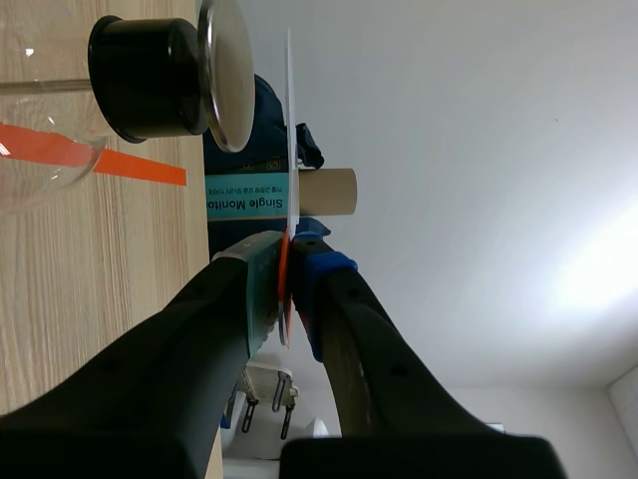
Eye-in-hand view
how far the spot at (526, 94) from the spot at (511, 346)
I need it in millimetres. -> ~1408 mm
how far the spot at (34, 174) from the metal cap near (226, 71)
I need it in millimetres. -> ~185 mm
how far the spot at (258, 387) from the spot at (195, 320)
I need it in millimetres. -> ~2349 mm
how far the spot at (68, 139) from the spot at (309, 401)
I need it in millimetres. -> ~2488 mm
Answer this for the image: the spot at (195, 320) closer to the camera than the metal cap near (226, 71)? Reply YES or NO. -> YES.
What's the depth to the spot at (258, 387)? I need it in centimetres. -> 223.8 cm.
